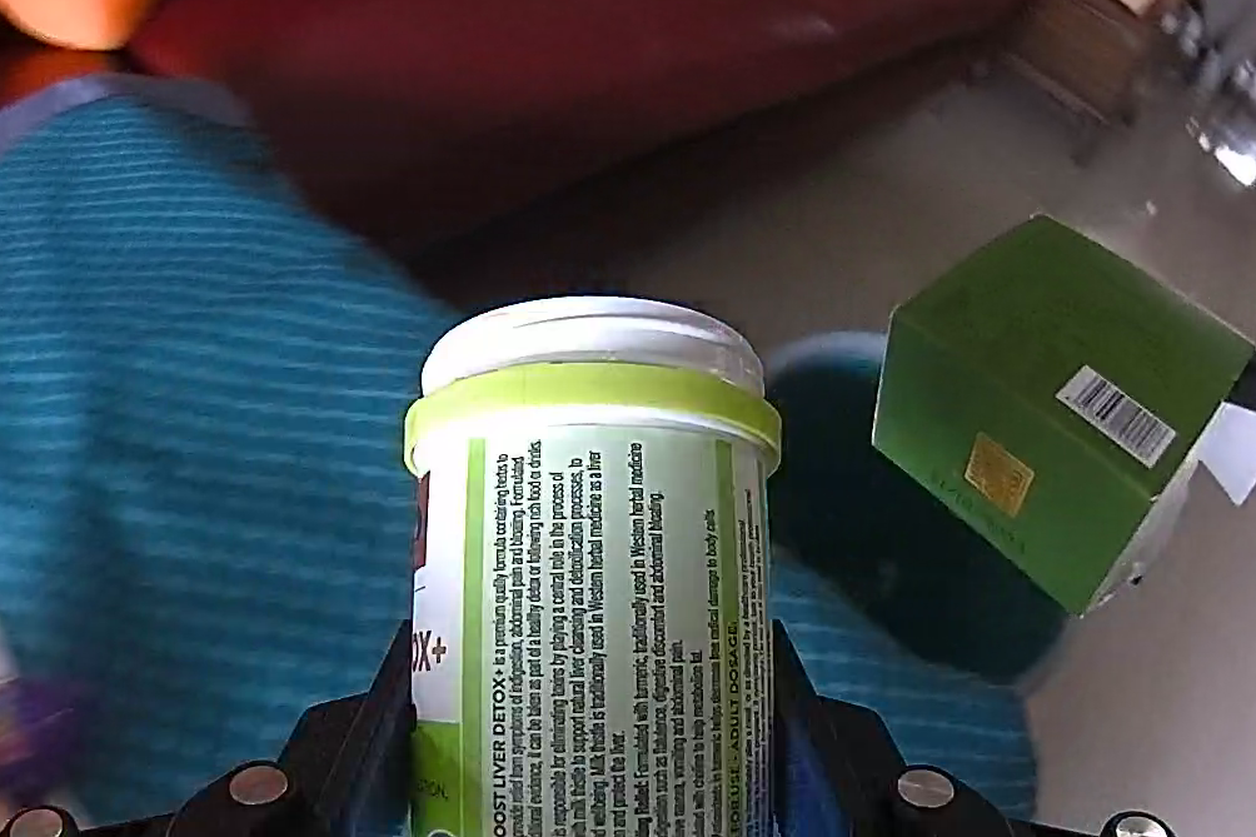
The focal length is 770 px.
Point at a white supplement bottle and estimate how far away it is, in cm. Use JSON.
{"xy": [589, 641], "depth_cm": 8.9}
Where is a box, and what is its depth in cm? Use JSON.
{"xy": [1046, 403], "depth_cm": 18.4}
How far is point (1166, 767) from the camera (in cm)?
70.5
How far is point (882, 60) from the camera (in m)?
0.959
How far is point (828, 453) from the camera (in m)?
0.495
